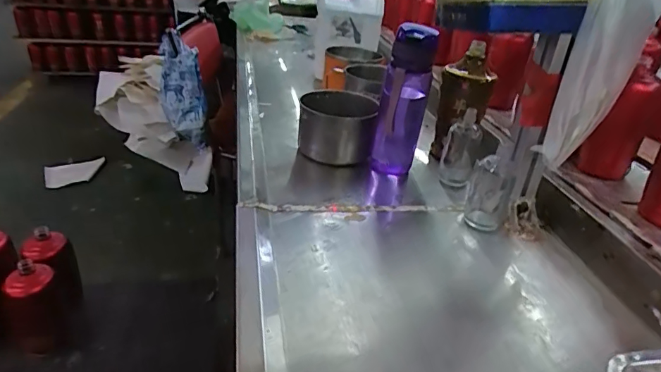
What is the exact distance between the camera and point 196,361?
0.931 metres

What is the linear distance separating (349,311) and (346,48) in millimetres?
731

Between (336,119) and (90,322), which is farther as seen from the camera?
(90,322)

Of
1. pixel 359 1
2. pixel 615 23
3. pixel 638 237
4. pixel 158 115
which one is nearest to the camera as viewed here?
pixel 615 23

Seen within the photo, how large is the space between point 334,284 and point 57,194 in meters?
1.667

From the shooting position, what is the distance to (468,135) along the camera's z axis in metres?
0.714

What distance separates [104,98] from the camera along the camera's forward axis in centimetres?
166.4

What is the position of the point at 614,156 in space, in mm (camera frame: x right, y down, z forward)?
(447, -47, 717)

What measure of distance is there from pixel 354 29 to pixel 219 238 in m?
1.055

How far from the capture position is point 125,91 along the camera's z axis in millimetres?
1557

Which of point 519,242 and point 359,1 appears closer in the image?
point 519,242

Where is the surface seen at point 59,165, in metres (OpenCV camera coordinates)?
(-1.082, -0.080, 1.824)

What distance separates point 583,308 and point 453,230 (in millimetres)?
187

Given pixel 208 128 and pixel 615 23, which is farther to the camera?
pixel 208 128

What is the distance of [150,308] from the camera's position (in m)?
0.944

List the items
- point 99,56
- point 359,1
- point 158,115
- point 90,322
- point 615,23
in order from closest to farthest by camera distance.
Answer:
point 615,23
point 90,322
point 359,1
point 158,115
point 99,56

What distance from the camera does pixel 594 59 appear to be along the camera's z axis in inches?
18.04

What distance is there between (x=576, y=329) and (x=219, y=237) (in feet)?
4.894

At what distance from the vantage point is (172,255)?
1814 mm

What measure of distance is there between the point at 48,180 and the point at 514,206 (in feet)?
6.039

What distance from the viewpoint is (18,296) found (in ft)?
2.526

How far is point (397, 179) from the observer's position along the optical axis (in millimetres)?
735

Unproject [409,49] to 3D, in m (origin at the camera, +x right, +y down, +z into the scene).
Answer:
(0.112, -0.194, 0.651)
